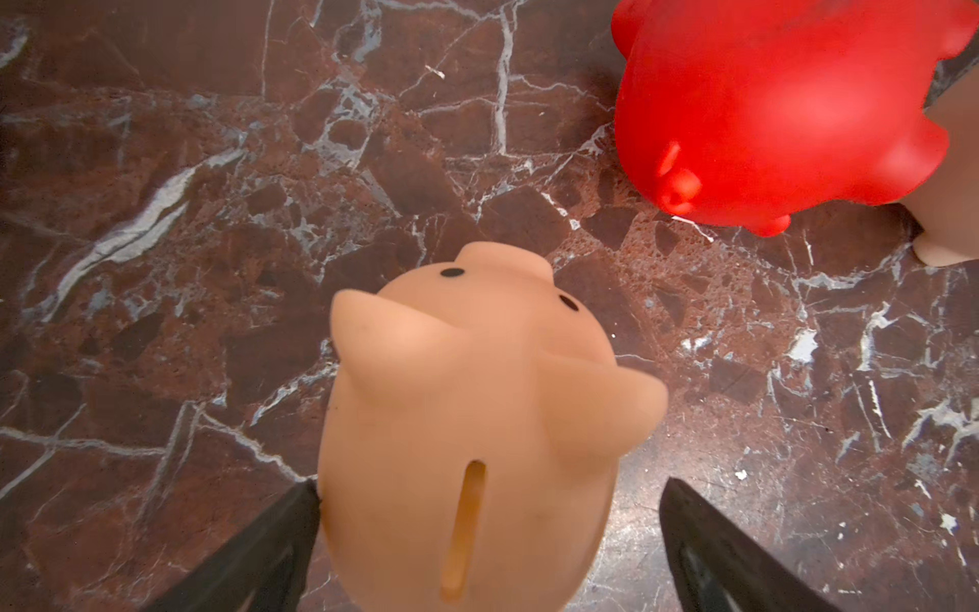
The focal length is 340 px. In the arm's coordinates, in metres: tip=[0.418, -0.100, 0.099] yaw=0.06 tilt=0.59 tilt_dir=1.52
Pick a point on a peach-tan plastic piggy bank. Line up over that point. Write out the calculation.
Peach-tan plastic piggy bank: pixel (487, 415)
Spot straight below the gripper: (475, 427)
Gap right in the image ≈ -0.001 m
Gap up in the image ≈ 0.025 m
Image right, in the arm's axes = (cos(yaw), sin(yaw)) = (cos(0.06), sin(0.06)) = (0.998, 0.060)
Image up, in the arm's axes = (-sin(yaw), cos(yaw)) = (-0.060, 0.998)
Move = gap right * image right + gap up * image up = -0.001 * (0.998, 0.060) + 0.025 * (-0.060, 0.998) = (-0.002, 0.025) m
Goal = tip + move = (0.418, -0.100) + (-0.002, 0.025) = (0.416, -0.075) m
Length of the move = sqrt((-0.002)^2 + 0.025^2) = 0.025 m
Lined up before moving (within 0.02 m)? 0.025 >= 0.02, so no
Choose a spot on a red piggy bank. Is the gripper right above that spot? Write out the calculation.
Red piggy bank: pixel (770, 118)
Spot straight below the gripper: (475, 427)
Gap right in the image ≈ 0.096 m
Gap up in the image ≈ 0.111 m
Image right, in the arm's axes = (cos(yaw), sin(yaw)) = (cos(0.06), sin(0.06)) = (0.998, 0.060)
Image up, in the arm's axes = (-sin(yaw), cos(yaw)) = (-0.060, 0.998)
Move = gap right * image right + gap up * image up = 0.096 * (0.998, 0.060) + 0.111 * (-0.060, 0.998) = (0.089, 0.117) m
Goal = tip + move = (0.418, -0.100) + (0.089, 0.117) = (0.507, 0.017) m
Length of the move = sqrt(0.089^2 + 0.117^2) = 0.147 m
Lined up (within 0.02 m)? 0.147 >= 0.02, so no
